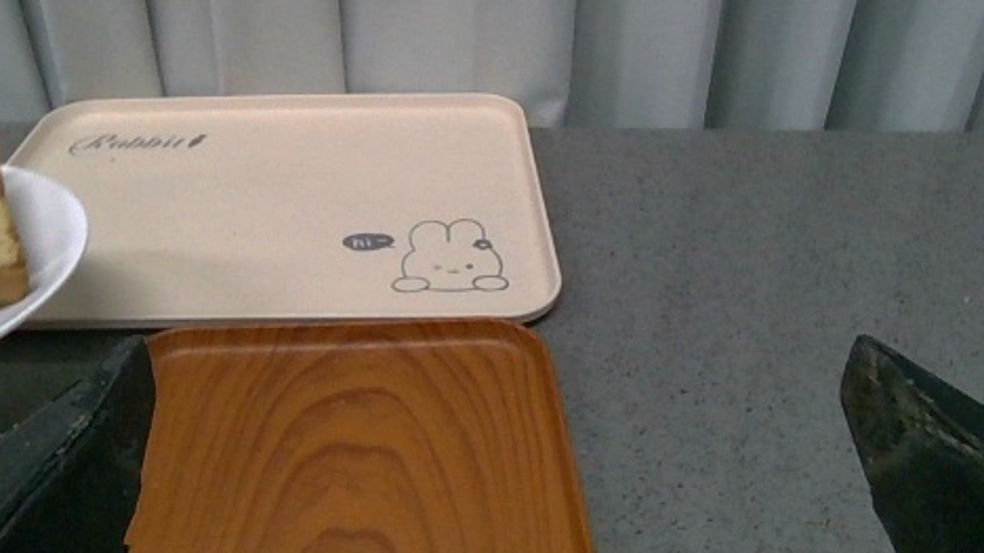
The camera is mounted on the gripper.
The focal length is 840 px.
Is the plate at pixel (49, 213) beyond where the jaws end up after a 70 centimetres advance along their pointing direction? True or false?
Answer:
False.
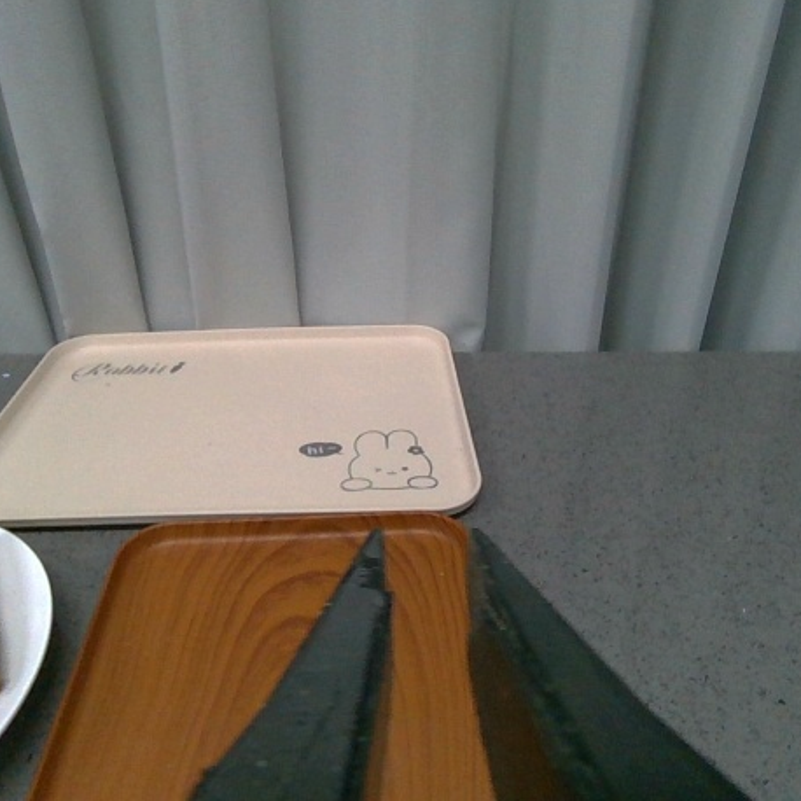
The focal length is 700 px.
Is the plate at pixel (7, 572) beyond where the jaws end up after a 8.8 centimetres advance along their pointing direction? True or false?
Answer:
True.
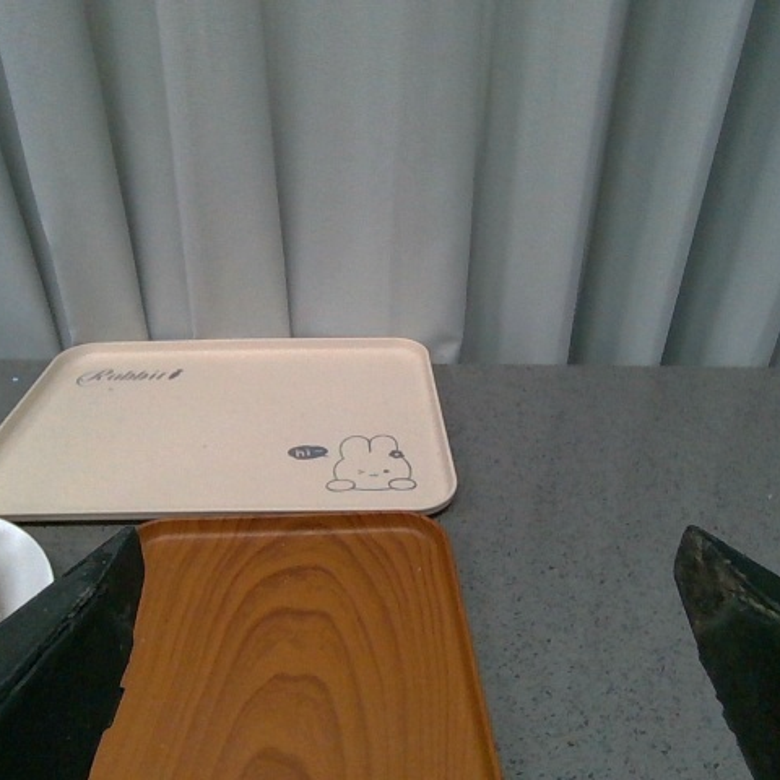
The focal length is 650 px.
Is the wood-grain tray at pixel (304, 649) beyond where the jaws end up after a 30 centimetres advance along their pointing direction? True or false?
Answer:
False.
